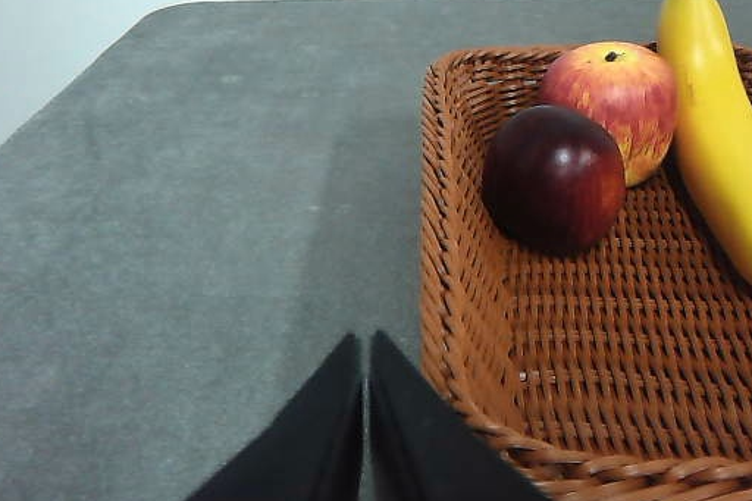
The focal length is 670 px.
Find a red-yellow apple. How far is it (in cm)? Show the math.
Location: (614, 81)
Endpoints: (570, 50), (669, 144)
Apparent span = √((669 - 570)² + (144 - 50)²) = 137 px
Actual span ≈ 6.8 cm
Distance from the camera = focal length · actual span / apparent span = 670 · 6.8 / 137 = 33.3 cm
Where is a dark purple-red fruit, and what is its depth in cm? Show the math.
Location: (552, 169)
Endpoints: (487, 148), (618, 209)
Apparent span = √((618 - 487)² + (209 - 148)²) = 145 px
Actual span ≈ 6.3 cm
Distance from the camera = focal length · actual span / apparent span = 670 · 6.3 / 145 = 29.1 cm
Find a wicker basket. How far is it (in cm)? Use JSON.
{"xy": [654, 390], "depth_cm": 24.8}
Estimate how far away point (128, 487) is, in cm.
23.2
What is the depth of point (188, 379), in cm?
27.2
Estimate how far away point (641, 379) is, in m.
0.252
